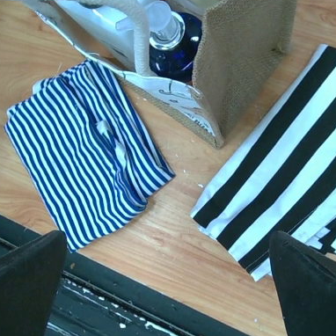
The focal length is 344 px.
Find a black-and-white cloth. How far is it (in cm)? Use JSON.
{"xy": [325, 155], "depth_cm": 34.8}
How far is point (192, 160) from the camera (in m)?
0.404
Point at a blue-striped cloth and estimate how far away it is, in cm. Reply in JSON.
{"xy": [88, 155], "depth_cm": 41.5}
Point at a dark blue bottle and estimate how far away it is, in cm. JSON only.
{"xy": [172, 34], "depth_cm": 23.7}
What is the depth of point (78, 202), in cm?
42.1
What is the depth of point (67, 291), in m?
0.443
